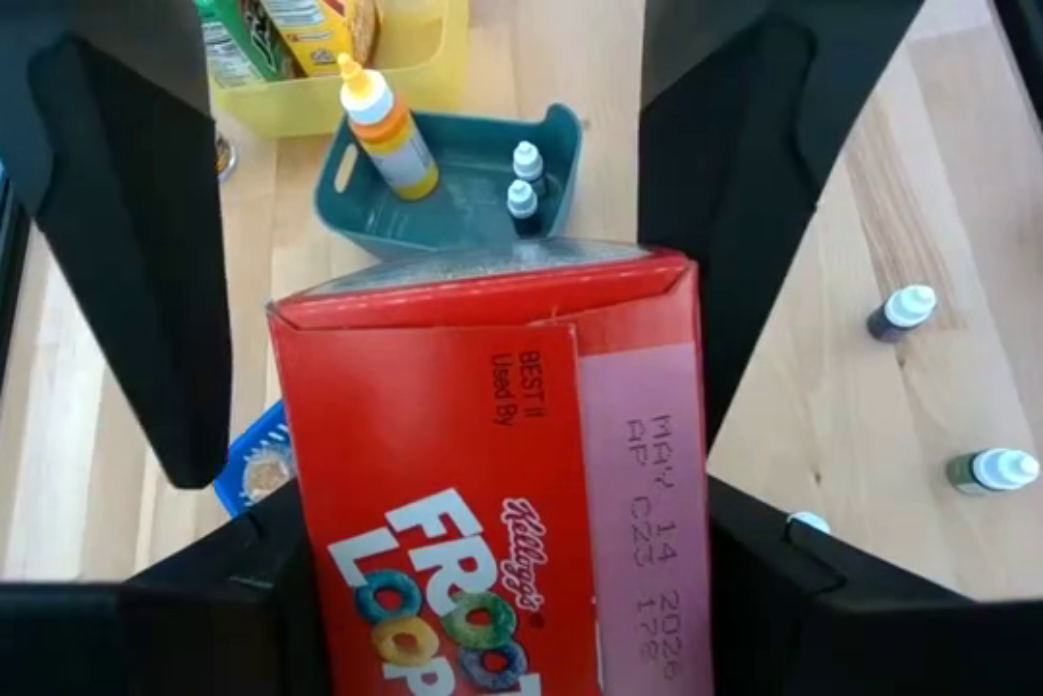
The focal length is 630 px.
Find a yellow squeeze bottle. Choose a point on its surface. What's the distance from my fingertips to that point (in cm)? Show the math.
Where the fingertips would meet: pixel (494, 463), depth ≈ 11.0 cm
Yellow squeeze bottle: pixel (387, 132), depth ≈ 36.9 cm
Forward = object depth - fingertip depth = 36.9 - 11.0 = 25.9 cm
Right of the fingertips ≈ -3.9 cm
Down from the fingertips ≈ -15.0 cm
Straight-line distance = √(forward² + right² + down²) = √(25.9² + (-3.9)² + (-15.0)²) = 30.2 cm
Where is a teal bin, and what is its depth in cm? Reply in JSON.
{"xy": [394, 209], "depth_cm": 43.8}
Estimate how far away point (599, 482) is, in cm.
6.5
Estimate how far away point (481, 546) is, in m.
0.07
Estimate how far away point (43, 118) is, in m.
0.07
